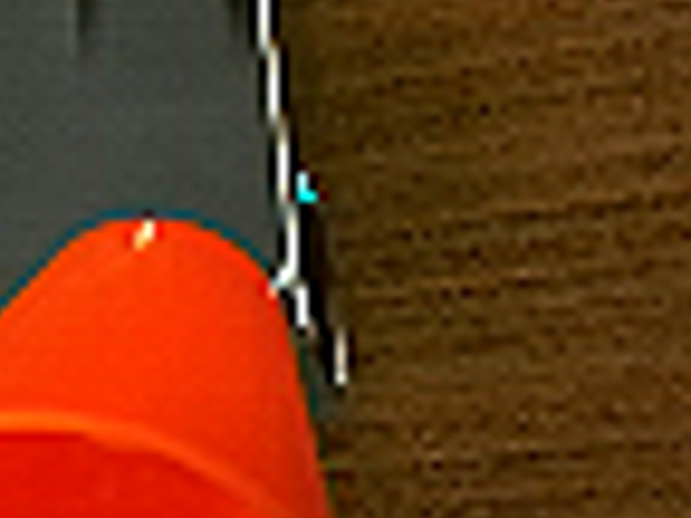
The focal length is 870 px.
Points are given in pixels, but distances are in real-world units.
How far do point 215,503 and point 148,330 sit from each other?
0.035 m

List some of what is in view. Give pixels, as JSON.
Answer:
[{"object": "orange bowl", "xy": [100, 465]}]

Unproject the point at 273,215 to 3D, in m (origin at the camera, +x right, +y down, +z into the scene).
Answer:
(-0.037, -0.022, 0.441)

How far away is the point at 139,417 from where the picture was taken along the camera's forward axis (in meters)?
0.116

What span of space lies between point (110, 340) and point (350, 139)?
1.335 ft

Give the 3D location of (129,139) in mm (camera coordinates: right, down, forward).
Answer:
(-113, -63, 444)

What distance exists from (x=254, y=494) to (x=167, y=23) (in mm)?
384

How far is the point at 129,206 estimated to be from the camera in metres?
0.438

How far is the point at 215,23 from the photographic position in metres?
0.453

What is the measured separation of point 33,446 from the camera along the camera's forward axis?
137mm

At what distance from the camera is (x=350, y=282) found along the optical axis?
1.797 feet

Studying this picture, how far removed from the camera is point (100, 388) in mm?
123

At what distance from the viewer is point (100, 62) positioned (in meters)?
0.450

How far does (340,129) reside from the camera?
21.23 inches
